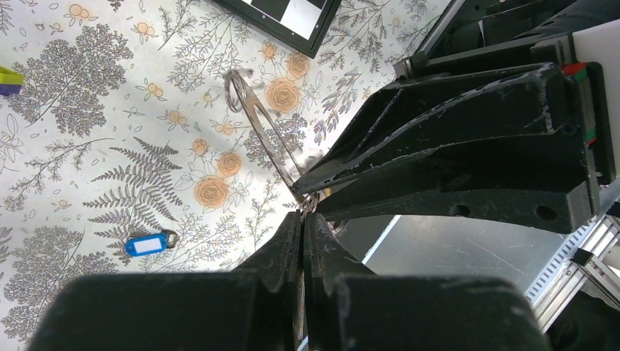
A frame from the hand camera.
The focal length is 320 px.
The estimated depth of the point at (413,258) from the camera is 493 millimetres.
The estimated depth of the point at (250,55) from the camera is 361 millimetres.
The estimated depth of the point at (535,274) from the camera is 587 millimetres.
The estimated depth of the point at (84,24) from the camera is 313 millimetres.
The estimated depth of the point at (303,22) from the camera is 348 millimetres.
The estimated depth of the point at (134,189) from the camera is 363 millimetres.
